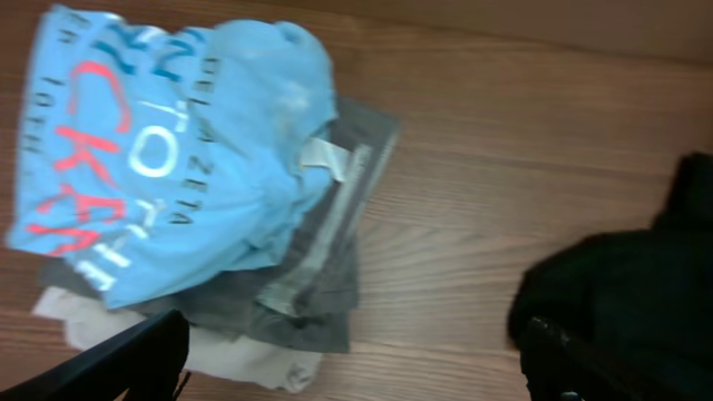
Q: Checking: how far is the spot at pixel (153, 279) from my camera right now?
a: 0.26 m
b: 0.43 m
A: a
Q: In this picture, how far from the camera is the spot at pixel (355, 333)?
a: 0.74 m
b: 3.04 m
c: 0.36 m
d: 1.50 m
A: c
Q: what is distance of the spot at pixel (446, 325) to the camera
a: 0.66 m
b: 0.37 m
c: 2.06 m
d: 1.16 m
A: b
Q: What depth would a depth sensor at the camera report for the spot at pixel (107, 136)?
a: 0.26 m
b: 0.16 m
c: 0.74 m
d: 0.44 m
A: a
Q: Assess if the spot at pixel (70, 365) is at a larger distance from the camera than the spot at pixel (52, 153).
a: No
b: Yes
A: a
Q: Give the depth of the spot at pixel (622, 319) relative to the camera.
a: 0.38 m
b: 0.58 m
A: a
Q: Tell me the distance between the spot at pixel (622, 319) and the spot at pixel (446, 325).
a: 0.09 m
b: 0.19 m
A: b
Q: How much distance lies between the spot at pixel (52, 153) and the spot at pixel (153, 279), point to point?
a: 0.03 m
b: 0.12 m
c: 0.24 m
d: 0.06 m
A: b
